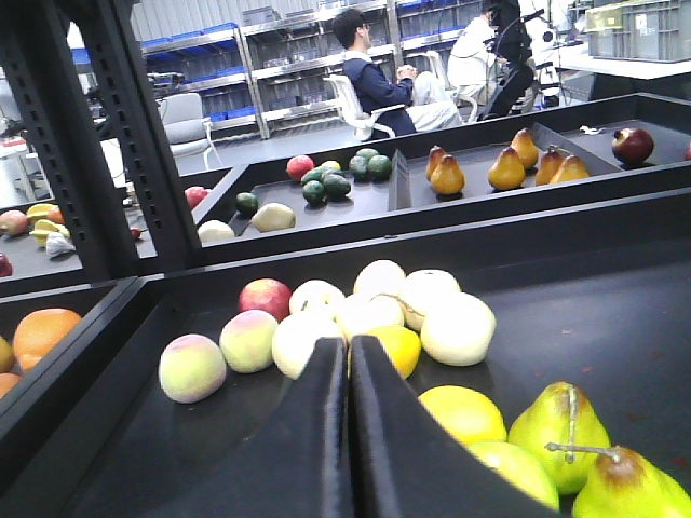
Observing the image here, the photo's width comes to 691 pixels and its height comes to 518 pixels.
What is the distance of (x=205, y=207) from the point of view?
4.013 ft

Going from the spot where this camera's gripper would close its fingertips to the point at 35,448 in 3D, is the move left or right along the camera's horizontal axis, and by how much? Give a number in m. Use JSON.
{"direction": "left", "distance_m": 0.315}

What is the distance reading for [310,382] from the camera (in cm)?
9.4

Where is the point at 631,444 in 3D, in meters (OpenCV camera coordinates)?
(0.243, 0.170, 0.457)

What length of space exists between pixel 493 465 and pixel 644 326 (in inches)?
13.22

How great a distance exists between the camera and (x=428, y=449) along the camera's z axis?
0.243ft

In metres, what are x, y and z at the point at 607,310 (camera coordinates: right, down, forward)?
(0.320, 0.081, 0.653)

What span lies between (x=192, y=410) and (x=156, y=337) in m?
0.204

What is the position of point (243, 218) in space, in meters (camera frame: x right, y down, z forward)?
(-0.251, -0.062, 1.329)

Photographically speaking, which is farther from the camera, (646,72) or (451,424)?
(646,72)

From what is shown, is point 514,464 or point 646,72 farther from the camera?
point 646,72

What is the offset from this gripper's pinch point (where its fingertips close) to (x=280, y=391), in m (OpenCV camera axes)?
(-0.076, 0.145, 0.512)

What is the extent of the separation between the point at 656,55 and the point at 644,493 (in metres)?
2.132

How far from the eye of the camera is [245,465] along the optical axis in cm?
6.9

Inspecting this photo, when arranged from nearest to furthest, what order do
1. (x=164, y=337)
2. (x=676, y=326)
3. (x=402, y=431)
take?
(x=402, y=431) → (x=676, y=326) → (x=164, y=337)

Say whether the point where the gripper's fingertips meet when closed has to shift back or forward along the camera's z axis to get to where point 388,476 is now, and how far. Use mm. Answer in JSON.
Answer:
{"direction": "back", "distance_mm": 53}

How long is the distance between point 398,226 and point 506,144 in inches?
30.17

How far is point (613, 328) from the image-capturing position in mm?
616

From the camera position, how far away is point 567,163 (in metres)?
0.987

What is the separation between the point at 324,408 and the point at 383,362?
0.021 m

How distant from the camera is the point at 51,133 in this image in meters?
0.818

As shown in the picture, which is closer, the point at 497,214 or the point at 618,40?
the point at 497,214

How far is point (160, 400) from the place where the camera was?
658mm

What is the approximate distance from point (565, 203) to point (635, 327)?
1.096 feet

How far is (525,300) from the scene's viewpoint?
2.339ft

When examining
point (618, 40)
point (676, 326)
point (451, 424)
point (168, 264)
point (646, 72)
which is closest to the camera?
point (451, 424)

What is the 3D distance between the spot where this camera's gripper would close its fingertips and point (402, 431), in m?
0.043
